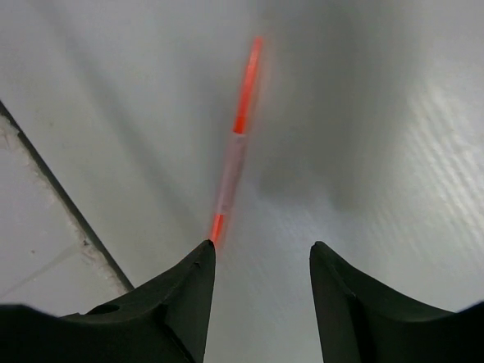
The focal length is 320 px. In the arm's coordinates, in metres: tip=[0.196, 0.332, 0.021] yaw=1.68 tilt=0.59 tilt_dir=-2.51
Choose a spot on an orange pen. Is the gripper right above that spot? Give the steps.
Orange pen: pixel (238, 139)
Where the gripper would land: (282, 218)
Offset right in the image: about -0.024 m
Offset up in the image: about 0.043 m
Image right, in the arm's axes = (cos(yaw), sin(yaw)) = (cos(1.68), sin(1.68)) = (-0.109, 0.994)
Image up, in the arm's axes = (-sin(yaw), cos(yaw)) = (-0.994, -0.109)
Move = offset right * image right + offset up * image up = -0.024 * (-0.109, 0.994) + 0.043 * (-0.994, -0.109) = (-0.040, -0.029) m
Goal = tip + move = (0.196, 0.332) + (-0.040, -0.029) = (0.156, 0.303) m
Distance to move = sqrt((-0.040)^2 + (-0.029)^2) = 0.049 m
Lined up (within 0.02 m)? 0.049 >= 0.02, so no
